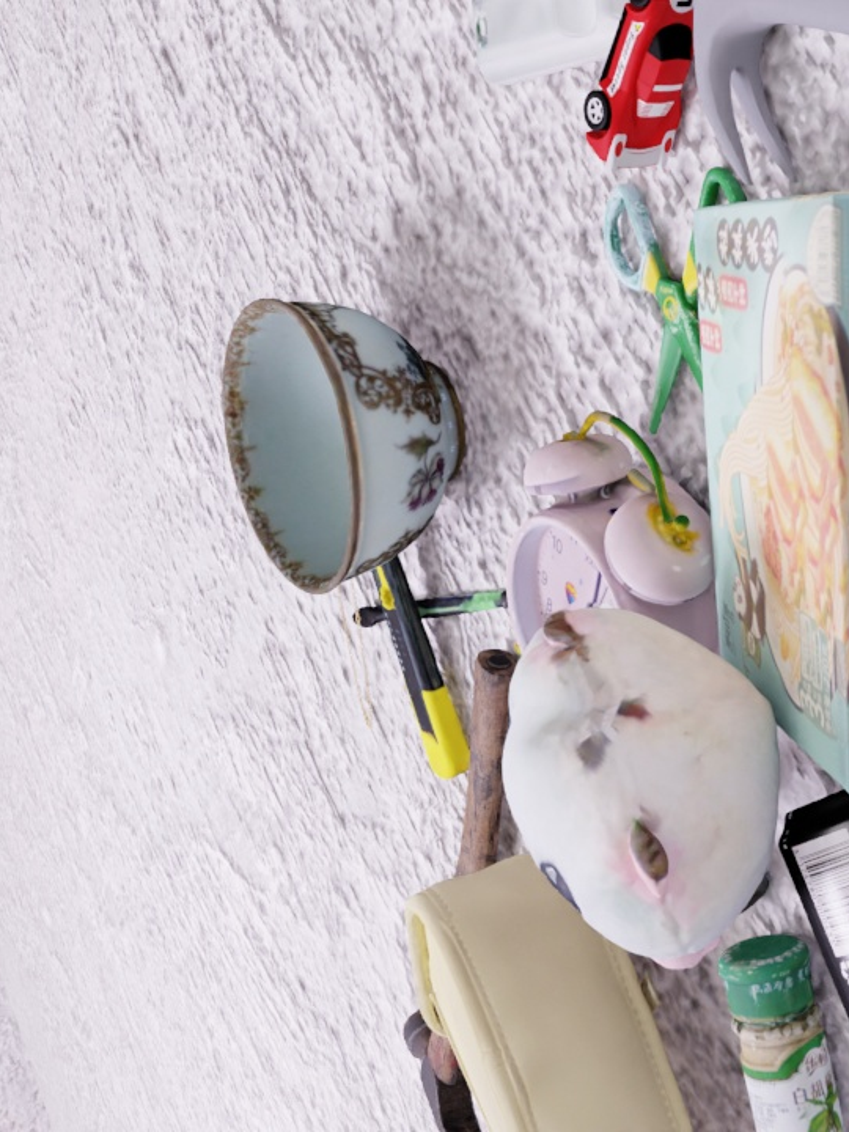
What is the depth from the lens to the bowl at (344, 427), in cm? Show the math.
Opposite edges: (326, 304), (326, 593)
Physical size across the view ≈ 16.0 cm
Size in the image = 593 - 304 = 289 px
Focal length ≈ 1440 px
Distance = focal length × physical size / size in the image = 1440 × 16.0 / 289 = 79.7 cm
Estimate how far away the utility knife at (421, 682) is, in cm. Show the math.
Opposite edges: (386, 563), (456, 776)
Physical size across the view ≈ 13.4 cm
Size in the image = √((456 - 386)² + (776 - 563)²) = 224 px
Distance = focal length × physical size / size in the image = 1440 × 13.4 / 224 = 86.1 cm
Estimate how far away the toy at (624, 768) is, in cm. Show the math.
Opposite edges: (640, 615), (640, 956)
Physical size across the view ≈ 13.3 cm
Size in the image = 956 - 615 = 341 px
Distance = focal length × physical size / size in the image = 1440 × 13.3 / 341 = 56.2 cm
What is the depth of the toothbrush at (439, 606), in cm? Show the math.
Opposite edges: (354, 618), (506, 598)
Physical size across the view ≈ 9.2 cm
Size in the image = √((506 - 354)² + (618 - 598)²) = 153 px
Distance = focal length × physical size / size in the image = 1440 × 9.2 / 153 = 86.6 cm
